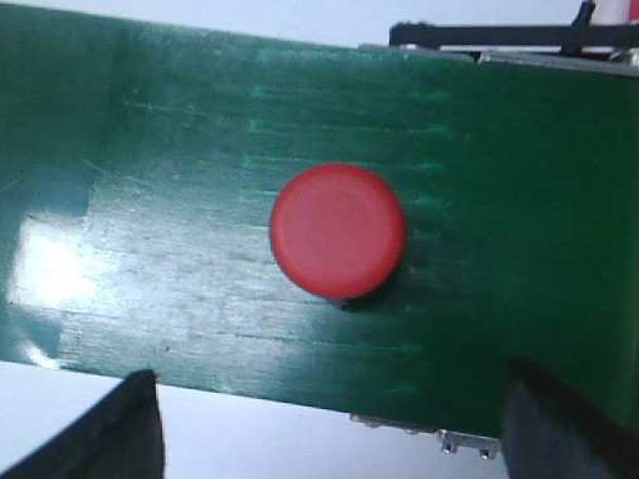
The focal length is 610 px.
### Roughly how far is the spot at pixel (x=551, y=86) from the spot at pixel (x=605, y=225) in the actual scene?
A) 5.8 cm B) 1.7 cm C) 3.1 cm
A)

### The spot at pixel (x=417, y=460) from the spot at pixel (x=20, y=467), distance?
A) 34.9 cm B) 24.7 cm
B)

### what's the real distance the spot at pixel (x=175, y=28) to the spot at pixel (x=290, y=107)
A) 10.7 cm B) 5.8 cm
B)

### Give the depth of the spot at pixel (x=605, y=225) relative to the camera.
A) 23.5 cm B) 11.5 cm
A)

### Is the spot at pixel (x=417, y=460) set back farther from the camera than the spot at pixel (x=290, y=107)?
A) No B) Yes
B)

